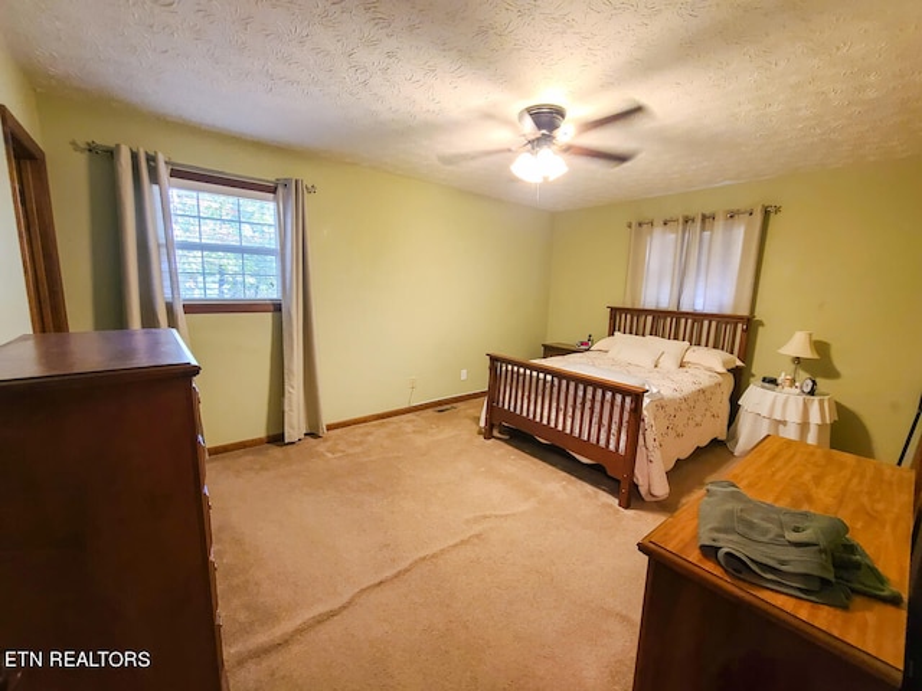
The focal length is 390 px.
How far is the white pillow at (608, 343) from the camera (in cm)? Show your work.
Endpoints: (590, 350), (622, 333)
True span ≈ 38.2 cm
Apparent span = sqrt((622 - 590)^2 + (350 - 333)^2) = 36 px
Depth = focal length * true span / apparent span = 390 * 38.2 / 36 = 413.8 cm
